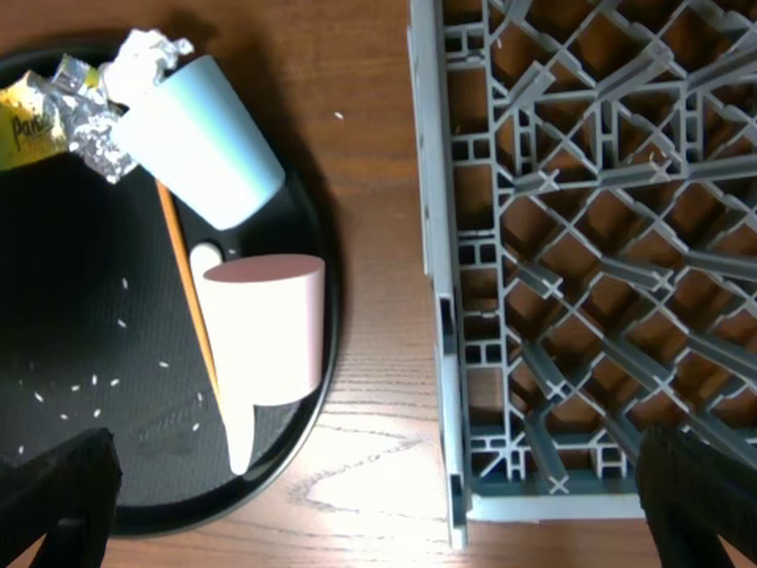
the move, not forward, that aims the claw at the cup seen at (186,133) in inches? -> 4.2 left, 1.1 up
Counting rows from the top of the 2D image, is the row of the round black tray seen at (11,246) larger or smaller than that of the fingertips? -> smaller
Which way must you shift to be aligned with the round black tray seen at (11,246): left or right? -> left
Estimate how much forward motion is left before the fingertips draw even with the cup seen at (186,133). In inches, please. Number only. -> 8.7
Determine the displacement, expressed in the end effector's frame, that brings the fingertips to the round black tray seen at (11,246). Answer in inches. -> 10.9 left, 2.5 down, 11.2 forward
